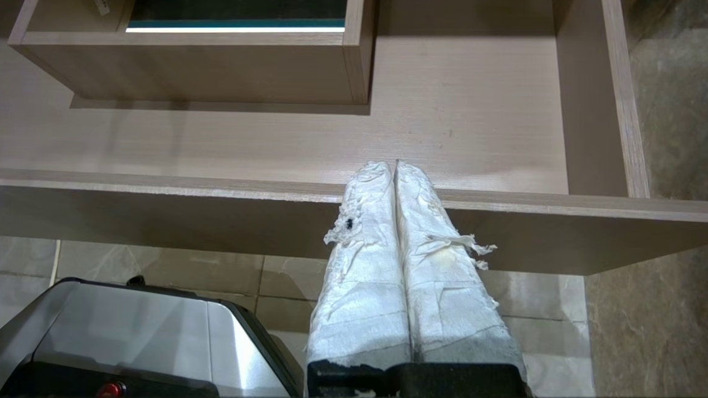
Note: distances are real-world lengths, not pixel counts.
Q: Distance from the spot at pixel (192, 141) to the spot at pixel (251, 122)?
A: 0.084 m.
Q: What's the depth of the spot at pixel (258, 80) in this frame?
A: 0.494 m.
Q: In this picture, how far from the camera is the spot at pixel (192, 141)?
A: 0.540 m.
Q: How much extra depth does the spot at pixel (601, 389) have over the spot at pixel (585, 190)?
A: 0.167 m.
